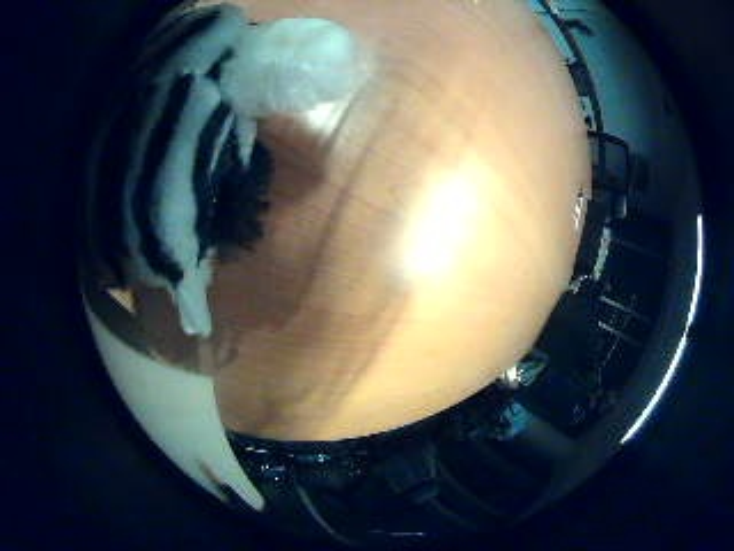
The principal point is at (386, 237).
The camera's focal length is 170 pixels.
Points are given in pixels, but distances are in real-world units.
### Tell me how far it is between the point at (x=329, y=145) and the point at (x=524, y=164). Answer in a sentence.
In the real scene, the point at (x=329, y=145) and the point at (x=524, y=164) are separated by 0.189 m, point to point.

### How far is the point at (x=434, y=111) from me, looking through this camera? Answer in a sentence.
The range from the camera to the point at (x=434, y=111) is 0.087 m.

### Does the camera see the point at (x=333, y=251) from a shorter distance than the point at (x=524, y=164)? (yes/no)
yes

### Give the depth of the point at (x=329, y=145) relative to the camera. Tell me briefly.
The point at (x=329, y=145) is at a depth of 0.071 m.

### What is the distance between the camera and the point at (x=303, y=382)? Answer in a sentence.
The range from the camera to the point at (x=303, y=382) is 0.098 m.

### What is the depth value of the point at (x=453, y=102)? Answer in a sentence.
The point at (x=453, y=102) appears at a camera distance of 0.091 m.

### Estimate, in the real 3D scene, the distance from the point at (x=290, y=233) to the point at (x=453, y=102). Answer in a sentence.
The straight-line distance between the point at (x=290, y=233) and the point at (x=453, y=102) is 0.125 m.

